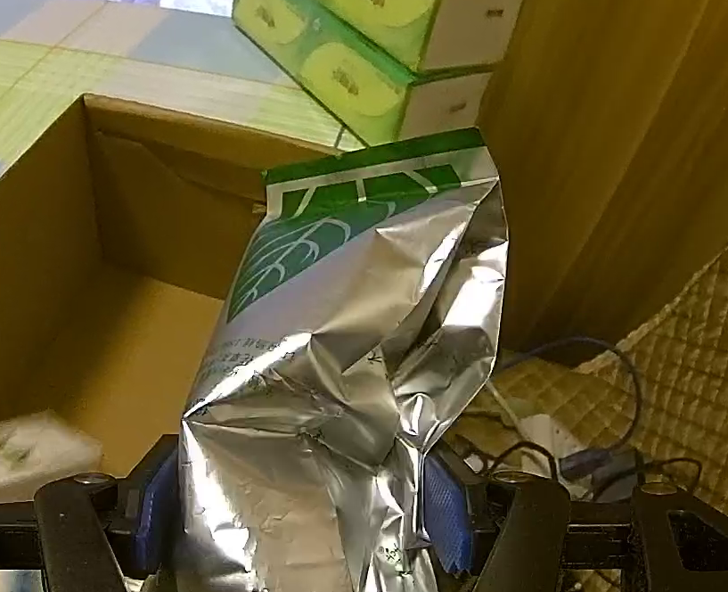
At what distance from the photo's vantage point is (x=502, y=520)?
0.319 ft

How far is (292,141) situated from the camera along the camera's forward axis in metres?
0.315

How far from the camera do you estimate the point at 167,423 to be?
1.132 ft

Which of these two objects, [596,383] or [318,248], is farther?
[596,383]

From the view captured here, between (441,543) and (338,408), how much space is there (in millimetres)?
31

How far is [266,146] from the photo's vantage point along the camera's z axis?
0.316 metres

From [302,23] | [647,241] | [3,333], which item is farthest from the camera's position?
[647,241]

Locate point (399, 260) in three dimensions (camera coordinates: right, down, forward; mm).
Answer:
(7, -7, 132)

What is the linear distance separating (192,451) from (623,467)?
0.660 m

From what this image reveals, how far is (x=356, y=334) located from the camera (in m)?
0.125

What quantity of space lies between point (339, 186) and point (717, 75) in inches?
26.34

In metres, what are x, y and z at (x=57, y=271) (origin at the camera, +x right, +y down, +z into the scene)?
(-0.168, -0.013, 0.340)

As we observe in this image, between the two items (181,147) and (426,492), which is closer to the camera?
(426,492)

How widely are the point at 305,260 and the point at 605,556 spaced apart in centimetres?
8.1

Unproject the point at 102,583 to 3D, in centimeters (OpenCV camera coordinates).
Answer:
(-2.8, 3.2, 6.5)

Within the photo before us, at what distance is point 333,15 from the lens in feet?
1.655

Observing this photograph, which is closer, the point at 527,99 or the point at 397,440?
the point at 397,440

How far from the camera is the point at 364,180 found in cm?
14.6

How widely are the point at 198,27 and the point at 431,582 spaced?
63.5cm

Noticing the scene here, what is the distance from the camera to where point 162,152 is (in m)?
0.329

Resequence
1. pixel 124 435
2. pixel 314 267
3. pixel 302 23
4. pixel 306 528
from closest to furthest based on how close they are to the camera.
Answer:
pixel 306 528 < pixel 314 267 < pixel 124 435 < pixel 302 23

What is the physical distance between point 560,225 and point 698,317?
0.209 m

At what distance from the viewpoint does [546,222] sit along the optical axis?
811 mm
